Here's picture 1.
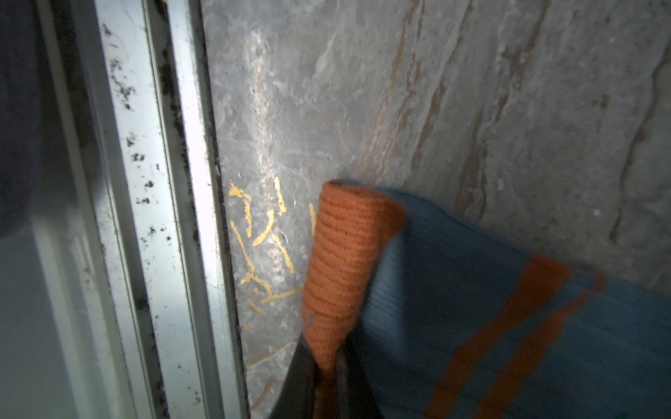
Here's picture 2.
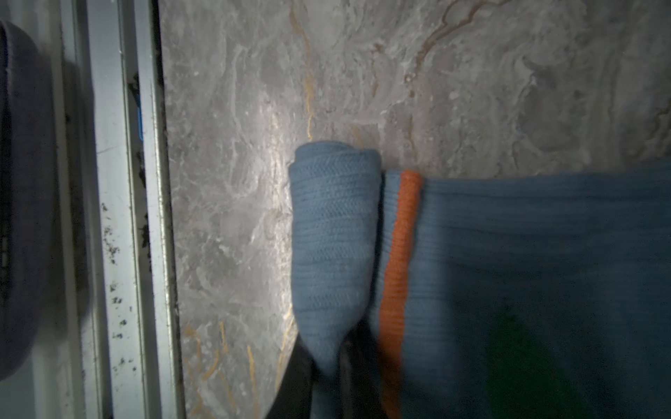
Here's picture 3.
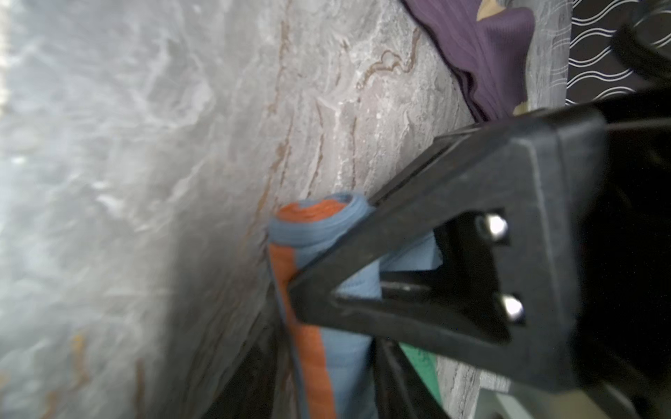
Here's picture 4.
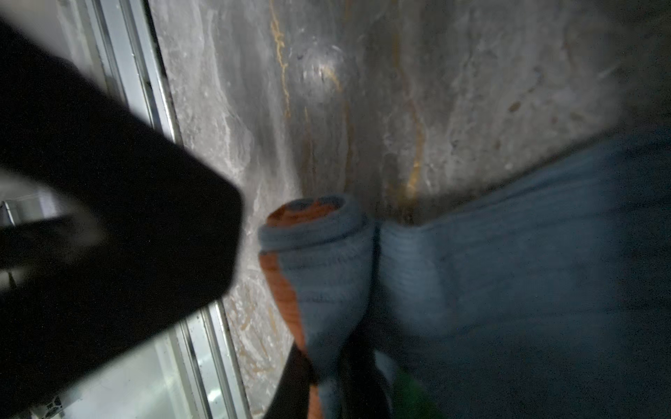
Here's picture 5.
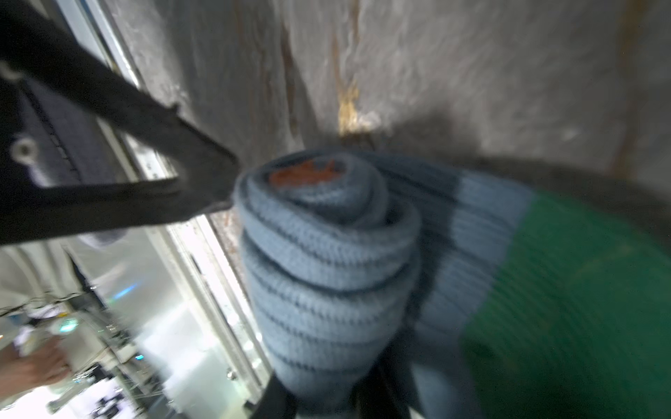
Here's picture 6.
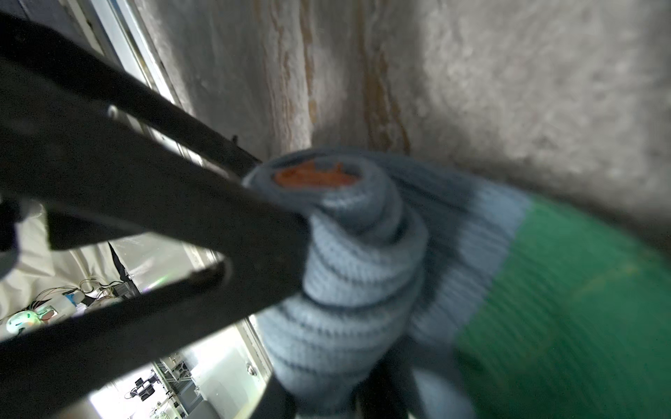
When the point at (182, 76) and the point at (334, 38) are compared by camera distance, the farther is the point at (182, 76).
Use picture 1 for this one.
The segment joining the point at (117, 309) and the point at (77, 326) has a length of 2.0 centimetres.
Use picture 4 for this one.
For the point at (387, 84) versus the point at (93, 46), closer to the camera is the point at (387, 84).
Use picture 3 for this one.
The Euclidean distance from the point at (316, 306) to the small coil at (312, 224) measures 2.6 centimetres.
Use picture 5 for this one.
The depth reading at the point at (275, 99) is 7.9 centimetres.
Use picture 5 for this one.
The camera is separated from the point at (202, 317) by 19.5 centimetres.
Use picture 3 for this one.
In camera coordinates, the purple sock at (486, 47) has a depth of 19.1 centimetres.
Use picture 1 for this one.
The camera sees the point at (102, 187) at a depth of 10.3 centimetres.
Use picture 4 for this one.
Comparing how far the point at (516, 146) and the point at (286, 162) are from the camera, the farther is the point at (286, 162).
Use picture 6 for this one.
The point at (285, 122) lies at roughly 8.1 centimetres from the camera.
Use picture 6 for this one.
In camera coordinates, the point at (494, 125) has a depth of 4.7 centimetres.
